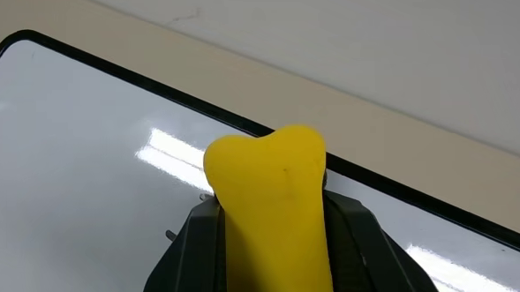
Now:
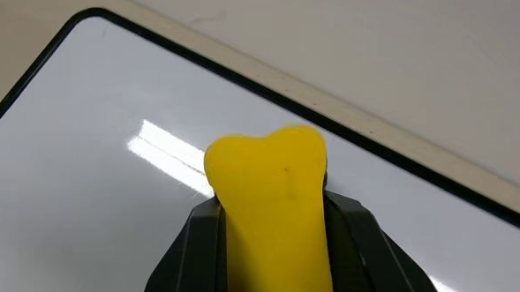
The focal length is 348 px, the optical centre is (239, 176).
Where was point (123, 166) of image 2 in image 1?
[62, 181]
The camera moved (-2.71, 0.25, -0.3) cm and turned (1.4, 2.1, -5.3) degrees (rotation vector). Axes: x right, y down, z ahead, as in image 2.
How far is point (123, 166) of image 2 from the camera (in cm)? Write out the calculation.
Match in image 1: (62, 181)
Lens distortion: small
Corrected for the turn = (62, 181) rotated by (-1.4, -2.1, 5.3) degrees = (46, 172)
Shift in x = 46 - 123 = -77 px
Pixels from centre = 46 - 239 = -193 px
Depth = (focal length * move right - pixels from centre * move ahead) / shift = (348 * (-2.71) - (-193) * (-0.3)) / (-77) = (-943.08 - 57.9) / (-77) = -1000.98 / (-77) = 13.0 cm
